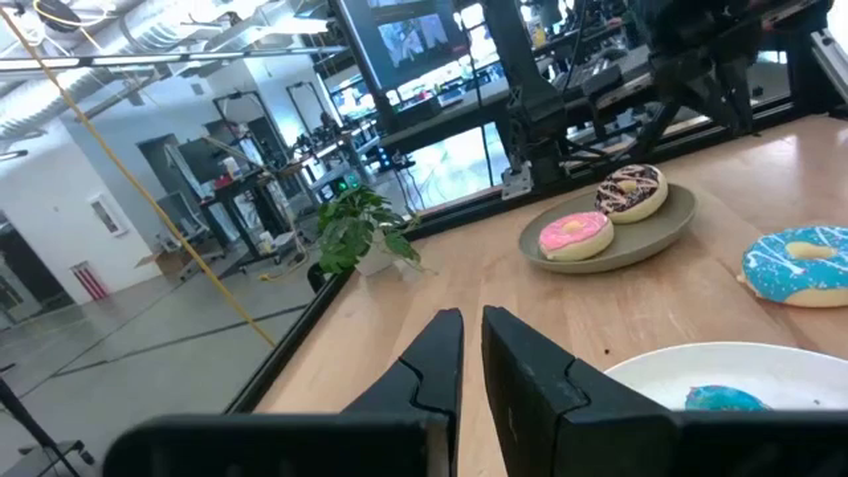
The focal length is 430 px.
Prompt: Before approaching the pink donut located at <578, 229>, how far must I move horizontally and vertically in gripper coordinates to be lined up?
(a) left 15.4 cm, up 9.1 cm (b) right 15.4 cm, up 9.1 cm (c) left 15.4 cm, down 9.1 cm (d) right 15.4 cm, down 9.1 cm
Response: d

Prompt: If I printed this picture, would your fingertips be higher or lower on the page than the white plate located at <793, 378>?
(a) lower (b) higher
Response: b

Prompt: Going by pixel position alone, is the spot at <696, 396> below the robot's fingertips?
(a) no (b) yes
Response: b

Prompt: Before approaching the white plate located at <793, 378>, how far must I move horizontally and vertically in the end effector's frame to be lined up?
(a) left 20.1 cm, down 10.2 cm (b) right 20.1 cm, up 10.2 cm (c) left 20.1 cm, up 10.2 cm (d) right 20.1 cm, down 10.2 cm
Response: d

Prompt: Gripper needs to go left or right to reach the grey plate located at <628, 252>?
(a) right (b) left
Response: a

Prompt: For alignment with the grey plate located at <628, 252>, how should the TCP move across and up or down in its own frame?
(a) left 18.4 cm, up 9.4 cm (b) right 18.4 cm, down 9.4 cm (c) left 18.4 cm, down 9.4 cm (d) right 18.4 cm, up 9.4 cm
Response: b

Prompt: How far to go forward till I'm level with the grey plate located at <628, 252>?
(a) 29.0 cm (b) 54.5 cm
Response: a

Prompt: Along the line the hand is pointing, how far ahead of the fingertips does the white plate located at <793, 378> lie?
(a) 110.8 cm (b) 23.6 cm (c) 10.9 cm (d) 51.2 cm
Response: c

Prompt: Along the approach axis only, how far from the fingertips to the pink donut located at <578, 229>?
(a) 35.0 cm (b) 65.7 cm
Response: a

